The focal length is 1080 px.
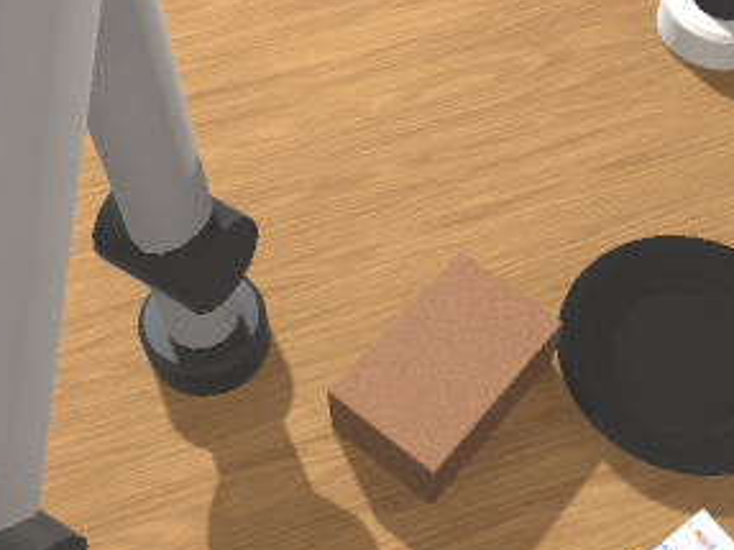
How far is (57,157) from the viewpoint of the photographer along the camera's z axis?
365 mm

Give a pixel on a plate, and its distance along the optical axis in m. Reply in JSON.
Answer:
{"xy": [689, 354], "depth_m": 0.642}

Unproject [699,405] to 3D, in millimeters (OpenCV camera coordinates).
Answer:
(197, 78, 625)

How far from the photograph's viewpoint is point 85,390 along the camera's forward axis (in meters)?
0.645

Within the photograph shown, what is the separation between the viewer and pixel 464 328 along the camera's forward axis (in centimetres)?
60.1

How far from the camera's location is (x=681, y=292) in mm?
664

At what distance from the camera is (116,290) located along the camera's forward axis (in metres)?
0.679

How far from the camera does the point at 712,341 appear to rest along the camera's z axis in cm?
64.6

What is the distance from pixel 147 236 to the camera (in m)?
0.520

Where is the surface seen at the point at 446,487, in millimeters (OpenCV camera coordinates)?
(45, 120, 605)

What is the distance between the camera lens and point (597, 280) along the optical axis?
65.8 cm
